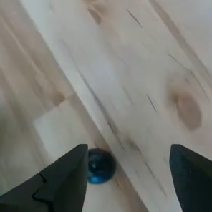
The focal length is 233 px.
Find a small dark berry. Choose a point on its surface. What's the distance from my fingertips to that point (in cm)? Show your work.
Where the fingertips would meet: pixel (134, 156), depth ≈ 11.0 cm
Small dark berry: pixel (99, 167), depth ≈ 16.6 cm
Ahead = object depth - fingertip depth = 16.6 - 11.0 = 5.6 cm
Right of the fingertips ≈ -1.9 cm
Down from the fingertips ≈ 1.8 cm
Distance = √(ahead² + right² + down²) = √(5.6² + (-1.9)² + 1.8²) = 6.2 cm
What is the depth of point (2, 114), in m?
0.19
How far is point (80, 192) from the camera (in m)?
0.09
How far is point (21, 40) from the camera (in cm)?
19.4
